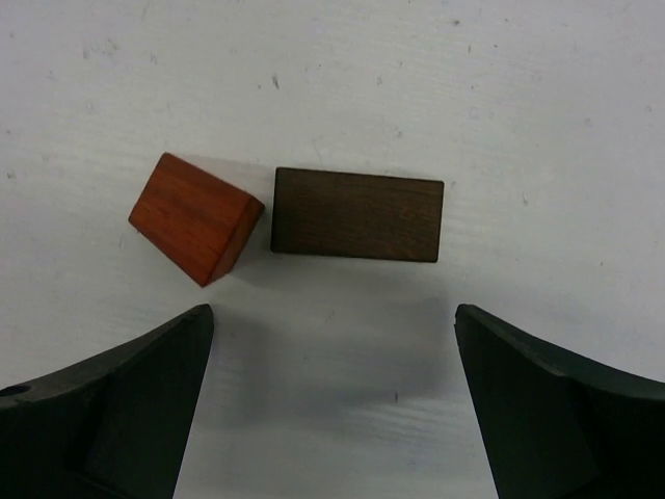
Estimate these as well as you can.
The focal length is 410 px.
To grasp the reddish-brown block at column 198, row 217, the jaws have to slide left.
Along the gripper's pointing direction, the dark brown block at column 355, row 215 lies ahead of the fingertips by 2.0 cm.
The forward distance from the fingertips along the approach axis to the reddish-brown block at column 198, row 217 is 0.6 cm.
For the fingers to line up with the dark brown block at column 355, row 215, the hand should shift 0.7 cm to the right.
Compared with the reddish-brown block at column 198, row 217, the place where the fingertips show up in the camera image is lower.
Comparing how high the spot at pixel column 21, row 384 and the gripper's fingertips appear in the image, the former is lower.
